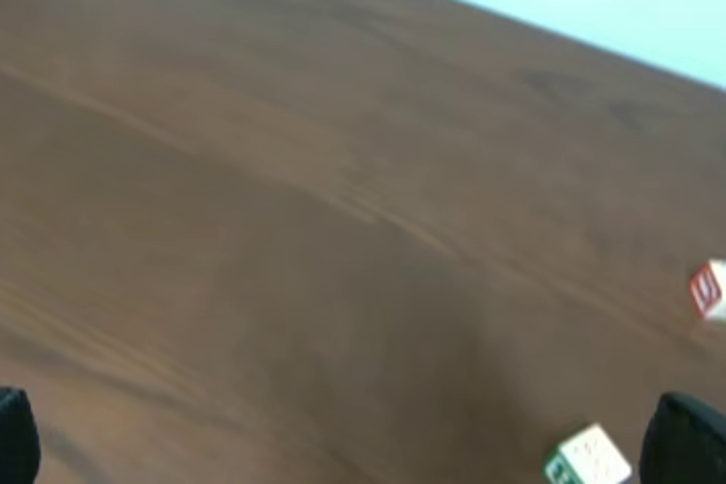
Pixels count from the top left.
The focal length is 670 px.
Moving straight along its axis, the tool tip reaches the level of the green-edged cube near (585, 468) after 183 millimetres.
The lateral correction needed for the green-edged cube near (585, 468) is to the right.
In the end effector frame, the vertical misalignment between the approach axis and the green-edged cube near (585, 468) is 218 millimetres down.
